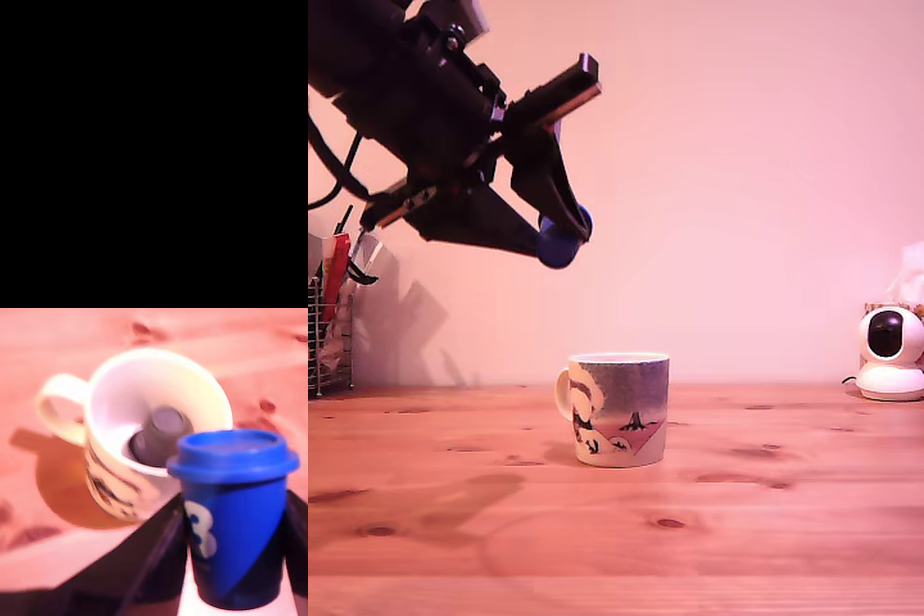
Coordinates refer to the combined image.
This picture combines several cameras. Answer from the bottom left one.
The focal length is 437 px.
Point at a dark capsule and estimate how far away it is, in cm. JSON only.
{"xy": [160, 434], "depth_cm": 27.2}
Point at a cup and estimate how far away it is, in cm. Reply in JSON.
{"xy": [137, 425], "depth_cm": 31.0}
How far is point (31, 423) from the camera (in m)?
0.303
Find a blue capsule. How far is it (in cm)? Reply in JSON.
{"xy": [234, 521], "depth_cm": 10.6}
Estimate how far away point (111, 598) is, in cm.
6.9
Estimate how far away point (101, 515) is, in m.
0.281
